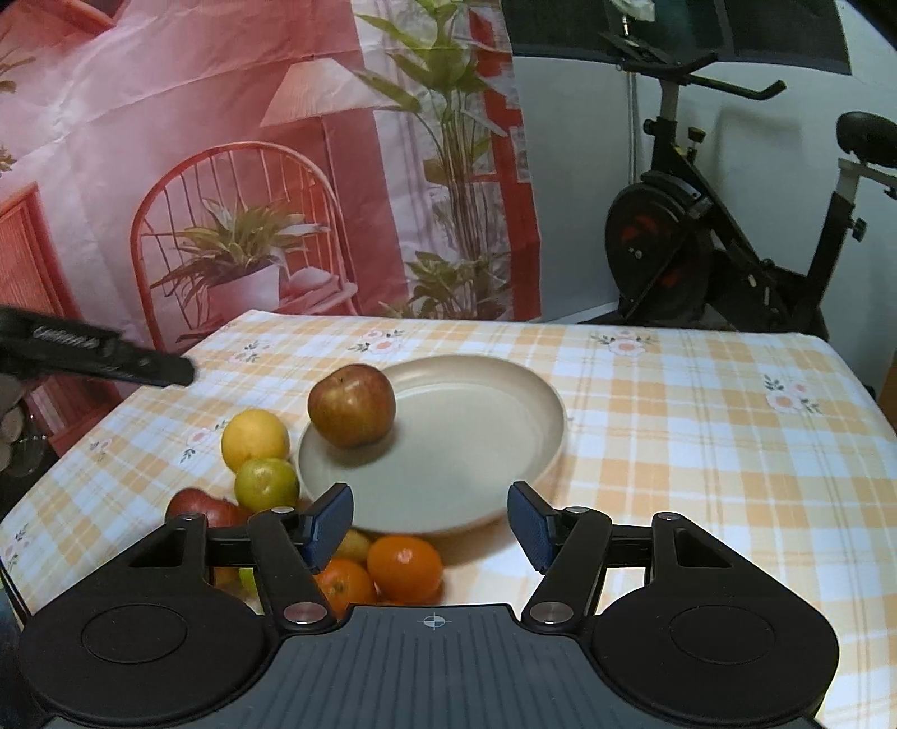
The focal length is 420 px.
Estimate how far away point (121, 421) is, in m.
0.449
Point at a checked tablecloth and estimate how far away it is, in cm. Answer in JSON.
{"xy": [701, 449], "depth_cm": 25.6}
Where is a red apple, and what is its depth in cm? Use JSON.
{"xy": [352, 404], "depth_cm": 29.4}
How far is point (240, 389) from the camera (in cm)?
45.7
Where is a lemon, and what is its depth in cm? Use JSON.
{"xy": [255, 439], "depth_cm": 29.0}
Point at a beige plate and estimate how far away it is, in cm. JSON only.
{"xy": [477, 438], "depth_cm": 31.3}
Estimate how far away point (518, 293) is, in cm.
105.5
